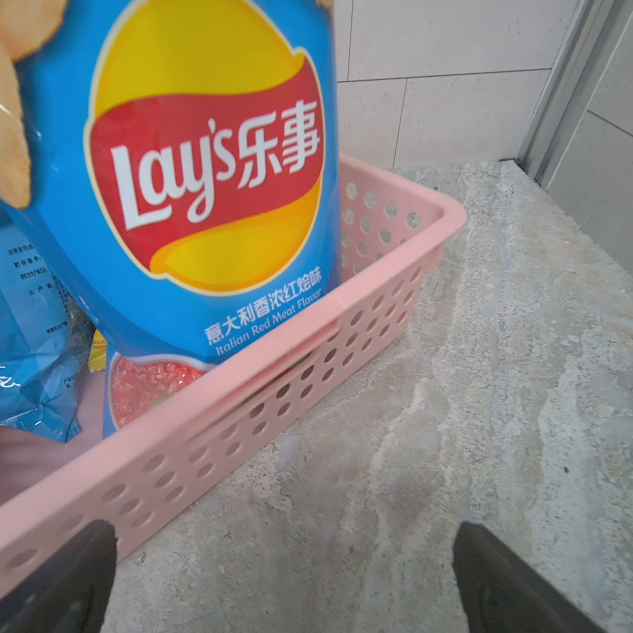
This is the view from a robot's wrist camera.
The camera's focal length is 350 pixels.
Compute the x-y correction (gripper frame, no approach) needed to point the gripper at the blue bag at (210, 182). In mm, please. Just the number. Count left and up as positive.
+25, +78
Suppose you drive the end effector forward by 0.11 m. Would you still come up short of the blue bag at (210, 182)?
No.
